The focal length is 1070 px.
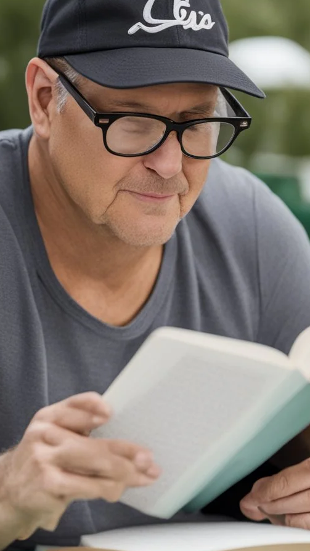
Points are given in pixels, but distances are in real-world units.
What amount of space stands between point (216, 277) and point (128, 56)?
52 cm

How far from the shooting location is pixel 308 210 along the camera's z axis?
7610 mm

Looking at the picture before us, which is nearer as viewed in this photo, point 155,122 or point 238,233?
point 155,122

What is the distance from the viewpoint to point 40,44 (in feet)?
5.99

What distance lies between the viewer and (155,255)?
1.99m

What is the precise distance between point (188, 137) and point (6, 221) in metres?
0.34

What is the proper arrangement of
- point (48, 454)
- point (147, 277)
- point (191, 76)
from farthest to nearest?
point (147, 277) > point (191, 76) > point (48, 454)

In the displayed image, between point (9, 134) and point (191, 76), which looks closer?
point (191, 76)

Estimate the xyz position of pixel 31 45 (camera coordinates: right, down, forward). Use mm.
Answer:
(-1750, -3246, 15017)

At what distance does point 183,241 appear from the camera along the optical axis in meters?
2.02

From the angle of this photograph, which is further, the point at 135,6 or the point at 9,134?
the point at 9,134

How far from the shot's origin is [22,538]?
1474 mm

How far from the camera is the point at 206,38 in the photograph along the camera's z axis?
1.75m

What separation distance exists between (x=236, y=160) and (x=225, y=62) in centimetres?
1186

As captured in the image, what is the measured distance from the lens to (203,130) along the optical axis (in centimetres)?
174

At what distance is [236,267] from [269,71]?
1114 cm

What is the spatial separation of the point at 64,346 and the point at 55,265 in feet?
0.48

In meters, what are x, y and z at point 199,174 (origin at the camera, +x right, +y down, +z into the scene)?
(0.07, -0.17, 1.78)

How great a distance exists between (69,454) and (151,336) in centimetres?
17

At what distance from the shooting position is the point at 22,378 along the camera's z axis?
5.79 feet

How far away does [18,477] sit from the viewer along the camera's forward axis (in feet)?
4.28

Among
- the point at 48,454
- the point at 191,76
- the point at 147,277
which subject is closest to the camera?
the point at 48,454

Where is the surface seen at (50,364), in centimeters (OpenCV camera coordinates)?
(-18, 15, 181)
